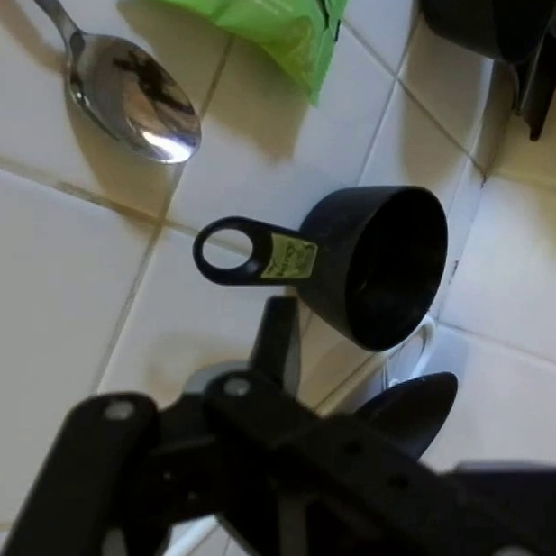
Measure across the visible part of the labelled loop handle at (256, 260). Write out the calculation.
Actual size ≈ 2.3 cm
Edges: (256, 221), (256, 285)
Apparent size = 285 - 221 = 64 px
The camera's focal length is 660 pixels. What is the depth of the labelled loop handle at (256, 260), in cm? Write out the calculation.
Distance from the camera = focal length · actual size / apparent size = 660 · 2.3 / 64 = 23.7 cm
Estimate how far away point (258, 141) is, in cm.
26.8
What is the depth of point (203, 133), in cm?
24.4
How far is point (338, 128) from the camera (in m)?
0.310
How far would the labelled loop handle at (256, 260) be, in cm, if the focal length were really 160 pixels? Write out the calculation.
Distance from the camera = focal length · actual size / apparent size = 160 · 2.3 / 64 = 5.8 cm
